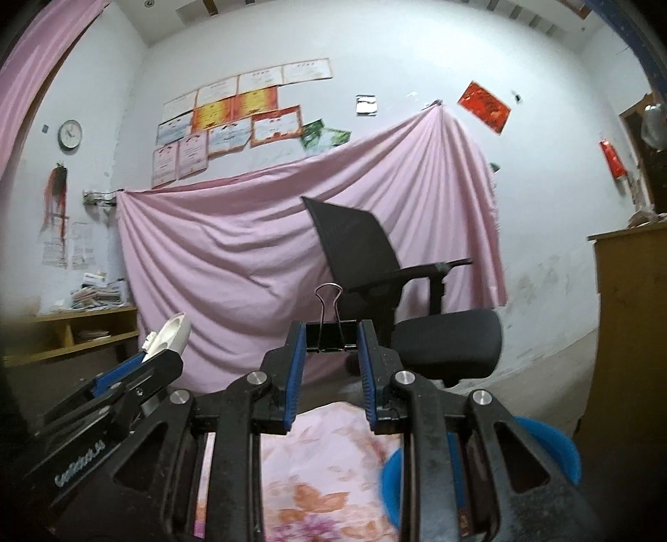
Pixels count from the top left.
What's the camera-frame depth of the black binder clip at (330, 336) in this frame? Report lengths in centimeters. I'd estimate 12 cm.
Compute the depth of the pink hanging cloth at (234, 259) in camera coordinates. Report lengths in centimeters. Its depth is about 107 cm.
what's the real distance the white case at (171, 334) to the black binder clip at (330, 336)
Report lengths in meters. They're about 0.11 m apart.
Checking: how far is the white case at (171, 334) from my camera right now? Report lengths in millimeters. Depth: 145 mm.
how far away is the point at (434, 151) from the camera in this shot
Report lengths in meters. Roughly 1.10 m from the viewpoint.
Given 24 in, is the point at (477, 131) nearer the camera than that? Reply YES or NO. NO.
